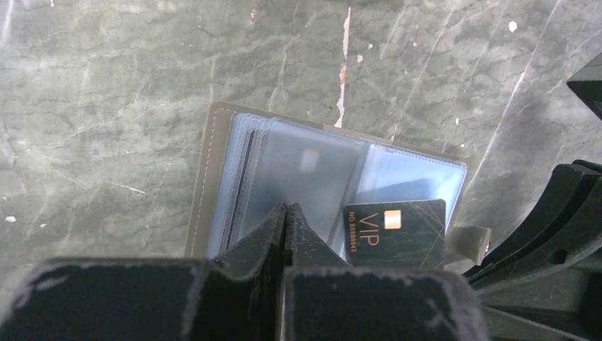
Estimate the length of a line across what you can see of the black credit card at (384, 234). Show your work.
True size: about 5.3 cm
Edges: (346, 234), (444, 234)
Size in the image = 444 - 346 = 98 px
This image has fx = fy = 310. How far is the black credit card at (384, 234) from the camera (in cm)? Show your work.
Distance from the camera = focal length * true size / size in the image = 310 * 5.3 / 98 = 16.8 cm
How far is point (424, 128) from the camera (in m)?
0.188
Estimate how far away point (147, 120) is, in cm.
13.5
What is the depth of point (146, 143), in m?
0.137
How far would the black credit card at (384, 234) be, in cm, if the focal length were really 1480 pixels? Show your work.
Distance from the camera = focal length * true size / size in the image = 1480 * 5.3 / 98 = 80.0 cm
